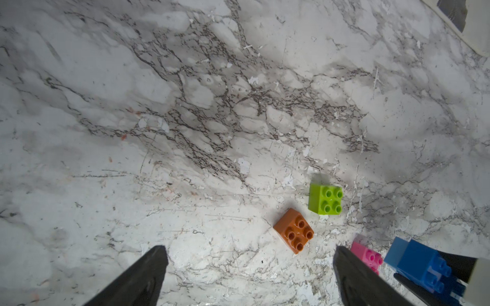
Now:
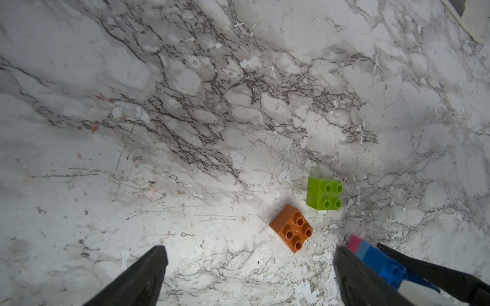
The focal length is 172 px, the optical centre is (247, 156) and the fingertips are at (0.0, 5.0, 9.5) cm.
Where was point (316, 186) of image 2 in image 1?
[317, 191]
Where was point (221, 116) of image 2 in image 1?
[230, 126]
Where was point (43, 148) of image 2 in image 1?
[83, 153]
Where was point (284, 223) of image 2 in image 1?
[287, 225]
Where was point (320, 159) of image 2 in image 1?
[322, 166]
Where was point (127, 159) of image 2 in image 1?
[149, 163]
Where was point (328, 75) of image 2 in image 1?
[329, 89]
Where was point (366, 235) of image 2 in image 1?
[368, 241]
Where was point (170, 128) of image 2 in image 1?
[186, 137]
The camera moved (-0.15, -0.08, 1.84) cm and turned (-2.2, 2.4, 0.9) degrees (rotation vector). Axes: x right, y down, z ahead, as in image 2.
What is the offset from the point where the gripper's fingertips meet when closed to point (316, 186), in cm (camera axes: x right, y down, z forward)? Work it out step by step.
In image 1: (317, 191)
Lens distortion: small
With the camera's turn undone = (317, 191) rotated by (2.2, -2.4, -0.9) degrees = (309, 183)
Disparity in x = 309 − 316 = -7 px, too small to triangulate
Depth by eye ≈ 19.1 cm
Right of the camera ≈ 7.7 cm
Down from the camera ≈ 3.1 cm
From the fingertips = (right, down, depth) − fingertips = (7.7, 3.1, 19.1) − (0.0, 5.0, 9.5) = (7.7, -1.9, 9.6) cm
Between the fingers? no
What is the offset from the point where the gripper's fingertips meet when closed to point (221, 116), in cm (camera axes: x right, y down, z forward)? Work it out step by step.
In image 1: (230, 126)
Lens distortion: small
With the camera's turn undone = (230, 126) rotated by (2.2, -2.4, -0.9) degrees = (222, 119)
Disparity in y = 119 − 116 = 3 px, too small to triangulate
Depth by eye ≈ 16.6 cm
Right of the camera ≈ -2.5 cm
Down from the camera ≈ -3.6 cm
From the fingertips = (right, down, depth) − fingertips = (-2.5, -3.6, 16.6) − (0.0, 5.0, 9.5) = (-2.5, -8.6, 7.1) cm
Between the fingers? no
